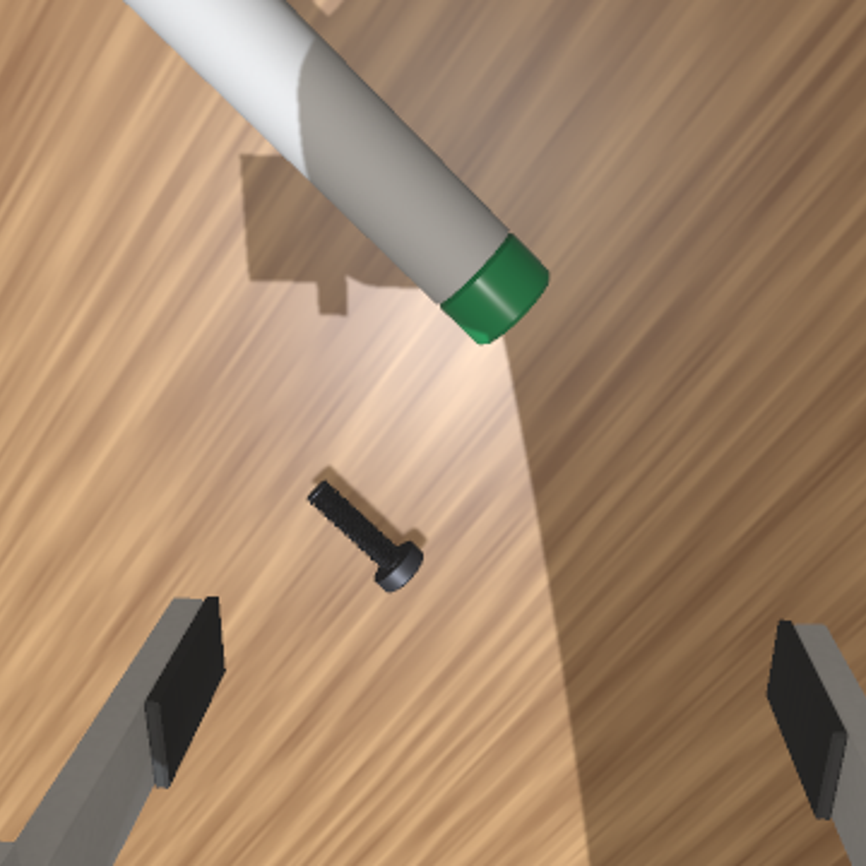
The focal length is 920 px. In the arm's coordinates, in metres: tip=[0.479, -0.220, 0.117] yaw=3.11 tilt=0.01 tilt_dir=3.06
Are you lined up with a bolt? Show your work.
Bolt: pixel (369, 537)
Where the gripper would land: (498, 394)
Error right in the picture ≈ -0.026 m
Error up in the picture ≈ -0.029 m
Picture right, in the arm's axes = (cos(yaw), sin(yaw)) = (cos(3.11), sin(3.11)) = (-1.000, 0.032)
Picture up, in the arm's axes = (-sin(yaw), cos(yaw)) = (-0.032, -1.000)
Move = error right × picture right + error up × picture up = -0.026 × (-1.000, 0.032) + (-0.029) × (-0.032, -1.000) = (0.027, 0.028) m
Target = tip + move = (0.479, -0.220) + (0.027, 0.028) = (0.506, -0.192) m
Length of the move = √(0.027² + 0.028²) = 0.039 m
Lined up (within 0.02 m)? 0.039 ≥ 0.02, so no
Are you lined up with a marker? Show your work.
Marker: pixel (357, 155)
Where the gripper would land: (498, 394)
Error right in the picture ≈ -0.025 m
Error up in the picture ≈ 0.047 m
Picture right, in the arm's axes = (cos(yaw), sin(yaw)) = (cos(3.11), sin(3.11)) = (-1.000, 0.032)
Picture up, in the arm's axes = (-sin(yaw), cos(yaw)) = (-0.032, -1.000)
Move = error right × picture right + error up × picture up = -0.025 × (-1.000, 0.032) + 0.047 × (-0.032, -1.000) = (0.023, -0.048) m
Target = tip + move = (0.479, -0.220) + (0.023, -0.048) = (0.502, -0.268) m
Length of the move = √(0.023² + (-0.048)²) = 0.053 m
Lined up (within 0.02 m)? 0.053 ≥ 0.02, so no
